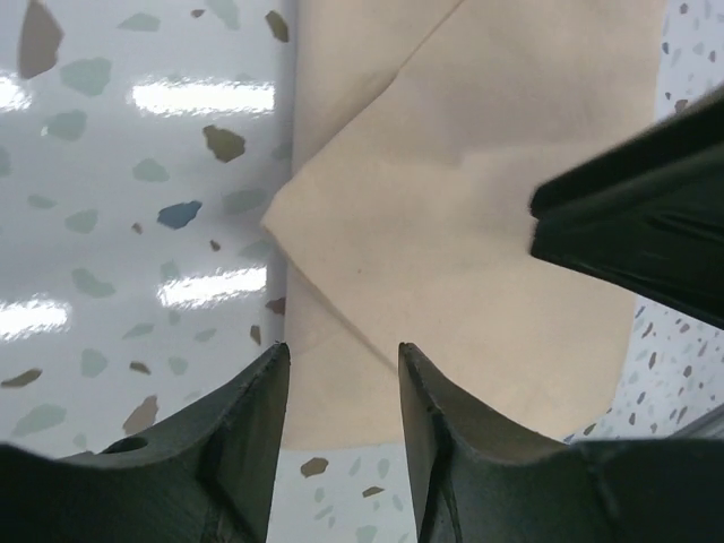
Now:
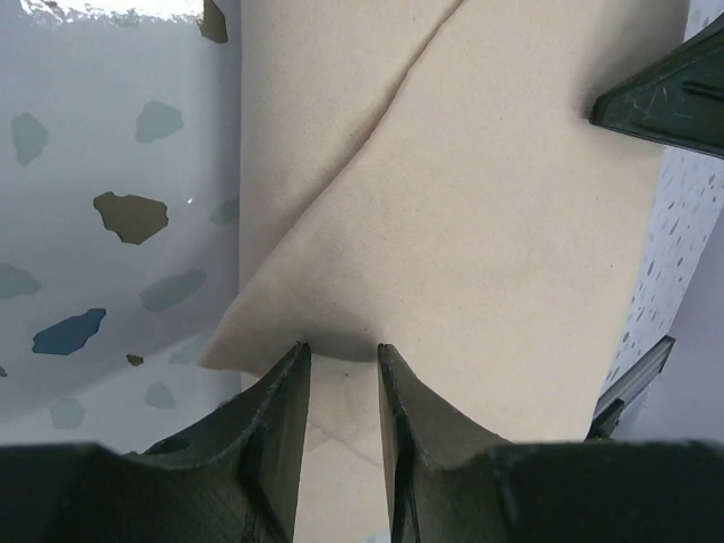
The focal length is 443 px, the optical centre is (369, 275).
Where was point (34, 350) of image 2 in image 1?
[158, 220]
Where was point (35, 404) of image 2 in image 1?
[154, 259]
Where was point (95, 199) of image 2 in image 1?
[204, 128]
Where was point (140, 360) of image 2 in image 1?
[218, 247]
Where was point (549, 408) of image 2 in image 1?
[558, 369]
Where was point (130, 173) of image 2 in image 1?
[226, 115]
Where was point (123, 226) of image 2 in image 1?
[218, 149]
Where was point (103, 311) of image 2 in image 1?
[200, 204]
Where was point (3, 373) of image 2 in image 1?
[140, 231]
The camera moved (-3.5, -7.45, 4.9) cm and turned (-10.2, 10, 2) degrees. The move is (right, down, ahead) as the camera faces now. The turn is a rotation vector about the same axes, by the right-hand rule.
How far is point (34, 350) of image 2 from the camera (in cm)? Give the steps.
In image 1: (158, 220)
Lens distortion: small
Corrected for the turn = (158, 220) rotated by (10.2, -10, -2) degrees = (38, 136)
Parallax in y = 136 − 350 = -214 px
Pixels from centre = 136 − 275 = -139 px
Depth = (focal length × move down − pixels from centre × move ahead) ÷ parallax = (443 × (-7.45) − (-139) × 4.9) ÷ (-214) = (-3300.35 − (-681.1)) ÷ (-214) = -2619.25 ÷ (-214) = 12.2 cm
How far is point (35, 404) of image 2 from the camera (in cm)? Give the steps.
In image 1: (154, 259)
Lens distortion: small
Corrected for the turn = (154, 259) rotated by (10.2, -10, -2) degrees = (40, 182)
Parallax in y = 182 − 404 = -222 px
Pixels from centre = 182 − 275 = -93 px
Depth = (focal length × move down − pixels from centre × move ahead) ÷ parallax = (443 × (-7.45) − (-93) × 4.9) ÷ (-222) = (-3300.35 − (-455.7)) ÷ (-222) = -2844.65 ÷ (-222) = 12.8 cm
